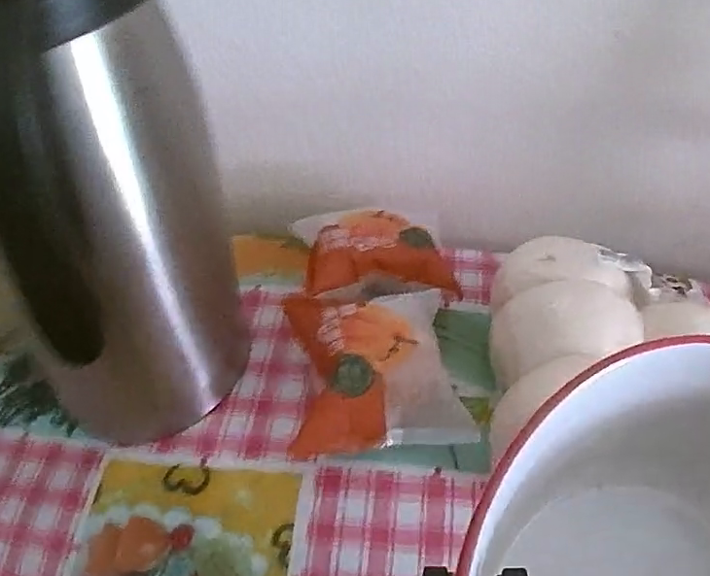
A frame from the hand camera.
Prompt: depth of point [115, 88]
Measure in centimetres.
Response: 20.3 cm

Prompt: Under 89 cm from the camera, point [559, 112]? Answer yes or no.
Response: yes

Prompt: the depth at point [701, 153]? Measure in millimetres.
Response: 361 mm

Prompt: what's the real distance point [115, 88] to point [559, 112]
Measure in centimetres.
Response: 27.5 cm

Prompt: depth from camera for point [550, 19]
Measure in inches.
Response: 12.9 in

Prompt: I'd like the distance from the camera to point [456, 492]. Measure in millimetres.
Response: 277 mm

